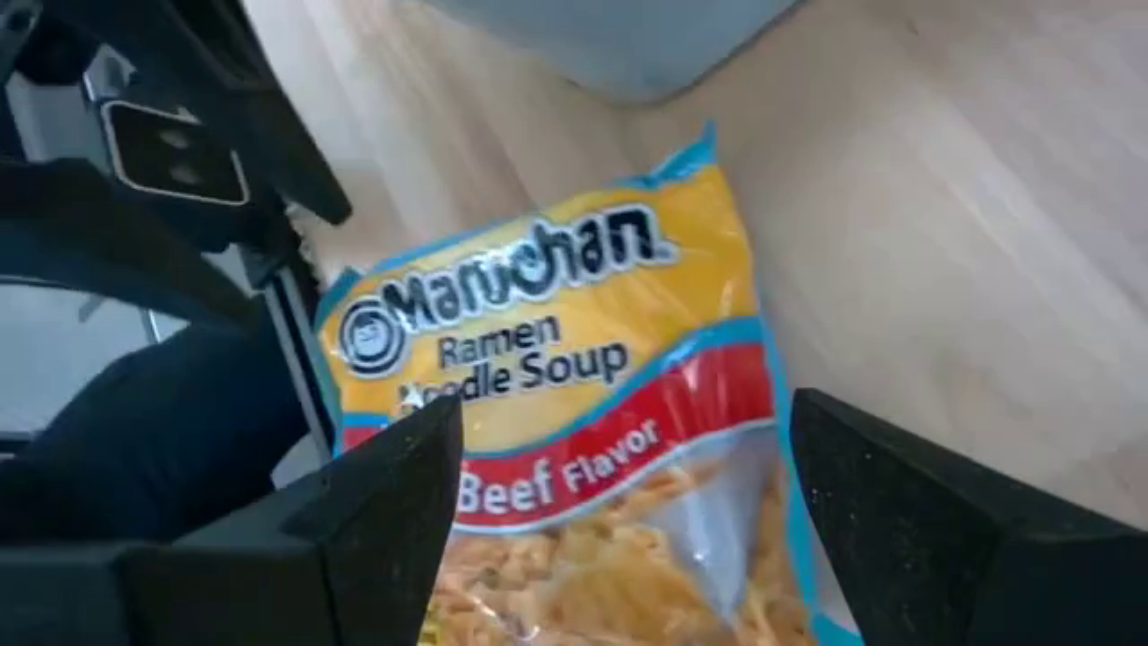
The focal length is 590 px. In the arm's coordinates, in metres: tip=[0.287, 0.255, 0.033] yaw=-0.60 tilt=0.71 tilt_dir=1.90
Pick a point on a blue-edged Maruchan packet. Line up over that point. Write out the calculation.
Blue-edged Maruchan packet: at (571, 314)
Where the gripper would land: (654, 418)
Offset right in the picture ≈ -0.020 m
Offset up in the picture ≈ 0.022 m
Picture right, in the arm's axes = (cos(yaw), sin(yaw)) = (cos(-0.60), sin(-0.60)) = (0.825, -0.565)
Picture up, in the arm's axes = (-sin(yaw), cos(yaw)) = (0.565, 0.825)
Move = offset right × picture right + offset up × picture up = -0.020 × (0.825, -0.565) + 0.022 × (0.565, 0.825) = (-0.004, 0.029) m
Target = tip + move = (0.287, 0.255) + (-0.004, 0.029) = (0.283, 0.284) m
Length of the move = √((-0.004)² + 0.029²) = 0.029 m
Already lined up (within 0.02 m)? 0.029 ≥ 0.02, so no
